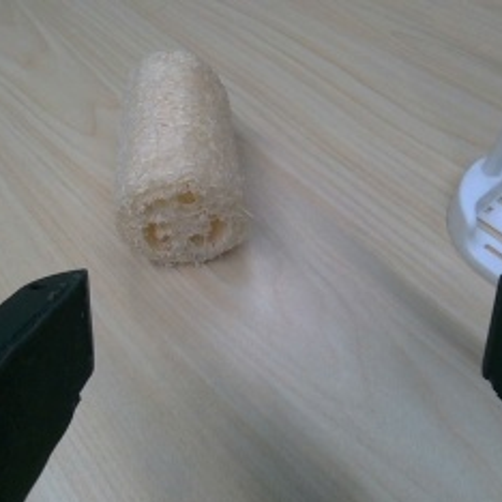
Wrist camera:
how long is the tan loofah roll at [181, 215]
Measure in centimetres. 8.9 centimetres
